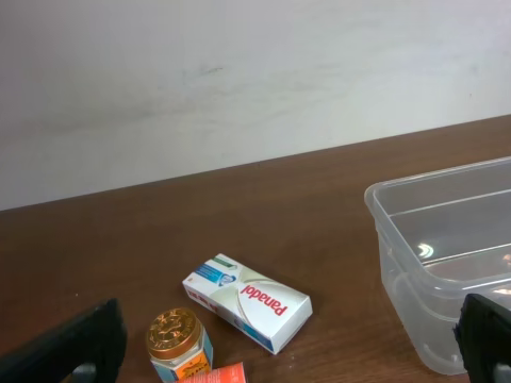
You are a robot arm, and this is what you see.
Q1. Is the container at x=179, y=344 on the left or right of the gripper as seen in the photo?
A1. Left.

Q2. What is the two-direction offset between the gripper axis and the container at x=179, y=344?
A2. Left: 3.1 inches and down: 5.0 inches.

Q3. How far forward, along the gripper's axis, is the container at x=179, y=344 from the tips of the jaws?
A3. Around 3.8 inches.

